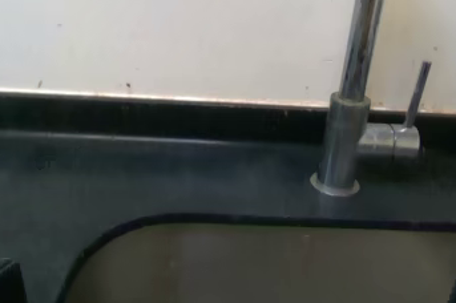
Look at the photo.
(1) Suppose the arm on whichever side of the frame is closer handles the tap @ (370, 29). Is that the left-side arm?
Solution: no
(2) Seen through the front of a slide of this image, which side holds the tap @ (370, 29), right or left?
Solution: right
